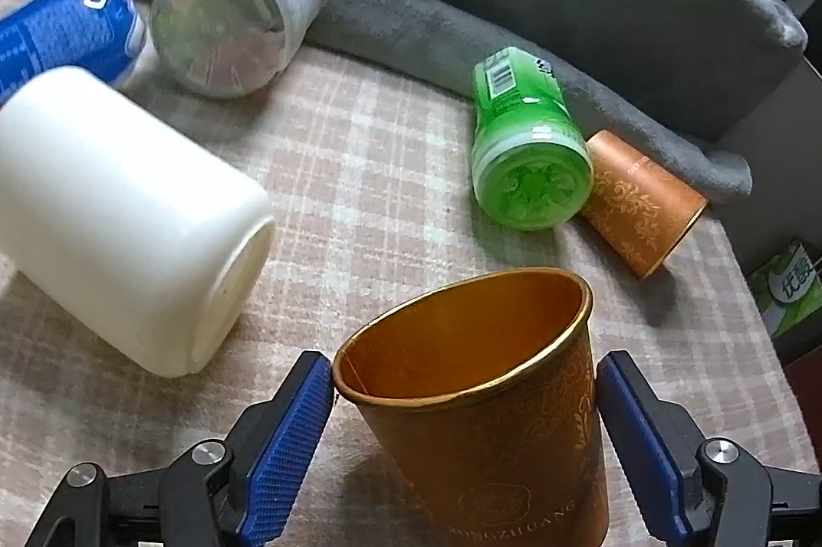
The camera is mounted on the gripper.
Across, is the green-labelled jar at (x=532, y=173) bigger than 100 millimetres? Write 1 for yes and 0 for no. 0
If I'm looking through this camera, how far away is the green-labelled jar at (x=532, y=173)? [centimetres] Maybe 23.8 centimetres.
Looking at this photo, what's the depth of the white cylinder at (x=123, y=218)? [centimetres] It's about 9.8 centimetres away.
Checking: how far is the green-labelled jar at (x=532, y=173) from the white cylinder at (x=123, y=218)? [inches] Roughly 7.4 inches in a straight line.
